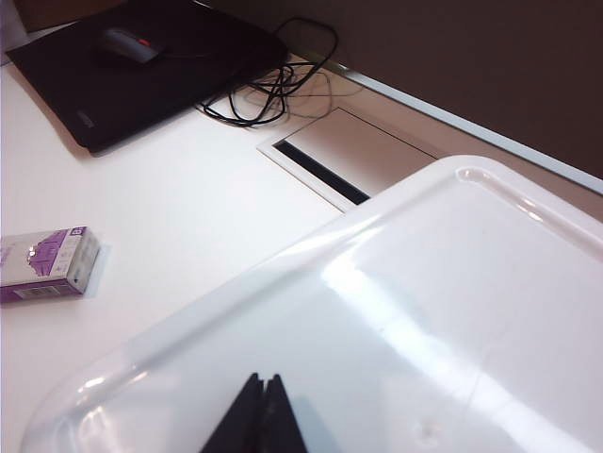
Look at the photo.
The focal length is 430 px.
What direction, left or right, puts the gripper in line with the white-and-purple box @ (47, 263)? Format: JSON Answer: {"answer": "left"}
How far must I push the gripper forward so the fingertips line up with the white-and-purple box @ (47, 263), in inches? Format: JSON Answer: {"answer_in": 7.9}
